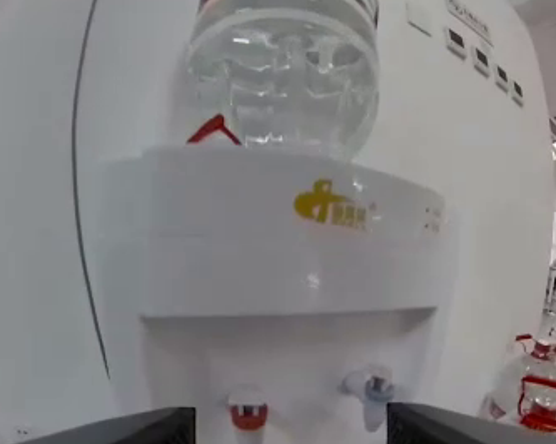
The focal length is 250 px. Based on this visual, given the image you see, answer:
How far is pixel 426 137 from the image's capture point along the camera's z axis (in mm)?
591

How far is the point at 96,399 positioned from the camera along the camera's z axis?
1.099 feet

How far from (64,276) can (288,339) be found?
1.305 feet

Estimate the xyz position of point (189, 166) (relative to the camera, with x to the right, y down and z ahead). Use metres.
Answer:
(-0.053, -0.035, 0.153)

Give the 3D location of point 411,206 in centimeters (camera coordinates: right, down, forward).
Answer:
(10.9, -1.6, 19.4)

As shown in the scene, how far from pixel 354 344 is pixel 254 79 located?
0.269 metres

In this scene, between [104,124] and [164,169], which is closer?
[164,169]

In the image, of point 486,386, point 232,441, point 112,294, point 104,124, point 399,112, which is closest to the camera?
point 112,294

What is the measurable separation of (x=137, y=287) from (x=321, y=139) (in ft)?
0.752

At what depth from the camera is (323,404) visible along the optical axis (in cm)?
20.1

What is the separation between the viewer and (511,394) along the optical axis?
1.889 ft

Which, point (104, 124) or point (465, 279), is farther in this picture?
point (465, 279)

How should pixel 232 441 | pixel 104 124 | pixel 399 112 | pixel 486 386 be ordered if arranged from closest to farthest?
pixel 232 441 < pixel 104 124 < pixel 399 112 < pixel 486 386

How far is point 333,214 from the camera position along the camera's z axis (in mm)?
173

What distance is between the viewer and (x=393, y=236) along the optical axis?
0.187 metres

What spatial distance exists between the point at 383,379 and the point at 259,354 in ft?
0.353

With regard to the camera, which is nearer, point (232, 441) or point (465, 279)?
point (232, 441)

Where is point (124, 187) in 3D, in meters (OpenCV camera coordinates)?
(-0.092, -0.024, 0.144)

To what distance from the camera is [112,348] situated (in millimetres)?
137

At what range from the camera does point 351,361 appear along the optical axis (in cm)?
20.8

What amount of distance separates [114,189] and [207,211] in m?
0.060

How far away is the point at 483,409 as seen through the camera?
64.5cm

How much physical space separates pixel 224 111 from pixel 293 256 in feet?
0.553
